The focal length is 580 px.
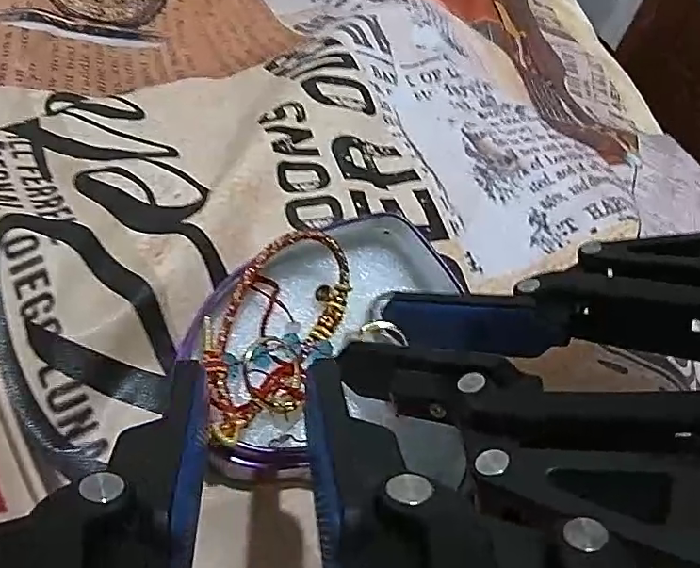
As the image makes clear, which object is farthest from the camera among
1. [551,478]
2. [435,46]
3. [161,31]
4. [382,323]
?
[161,31]

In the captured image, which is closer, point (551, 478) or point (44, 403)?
point (551, 478)

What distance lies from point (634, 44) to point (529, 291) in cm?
220.8

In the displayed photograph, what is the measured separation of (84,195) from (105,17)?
230 millimetres

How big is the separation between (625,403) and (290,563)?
0.105m

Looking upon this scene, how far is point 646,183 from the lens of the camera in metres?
0.338

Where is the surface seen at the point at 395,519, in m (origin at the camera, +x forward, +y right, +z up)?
(0.077, 0.007, -0.033)

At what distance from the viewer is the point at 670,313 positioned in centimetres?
13.8

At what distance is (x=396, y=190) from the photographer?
0.827ft

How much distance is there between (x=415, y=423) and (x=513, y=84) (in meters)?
0.318

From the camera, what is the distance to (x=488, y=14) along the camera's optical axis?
20.46 inches

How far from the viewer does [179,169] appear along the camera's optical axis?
23.7cm

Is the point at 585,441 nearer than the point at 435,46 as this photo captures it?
Yes

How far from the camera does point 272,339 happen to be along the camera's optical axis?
0.171 metres

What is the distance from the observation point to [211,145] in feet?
0.842

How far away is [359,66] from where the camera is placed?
0.301m

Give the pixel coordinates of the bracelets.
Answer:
(268, 371)

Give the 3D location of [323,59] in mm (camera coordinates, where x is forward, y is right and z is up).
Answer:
(294, -12, 120)
